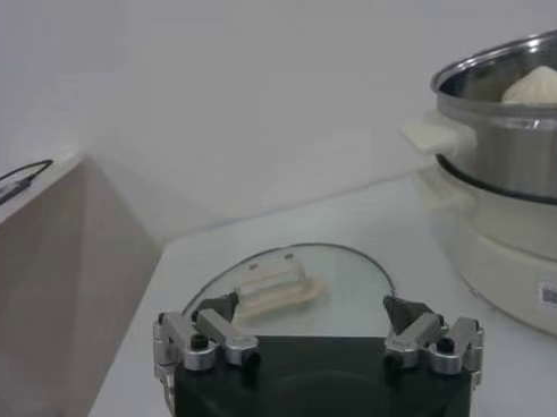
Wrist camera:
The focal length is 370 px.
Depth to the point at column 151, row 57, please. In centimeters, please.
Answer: 58.9 cm
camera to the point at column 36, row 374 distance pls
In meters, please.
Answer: 0.900 m
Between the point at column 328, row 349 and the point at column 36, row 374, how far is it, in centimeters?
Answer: 100.6 cm
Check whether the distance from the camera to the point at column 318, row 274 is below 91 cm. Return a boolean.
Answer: True
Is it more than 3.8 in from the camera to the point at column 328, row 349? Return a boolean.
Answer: True
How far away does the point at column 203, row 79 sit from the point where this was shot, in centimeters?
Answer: 60.3 cm
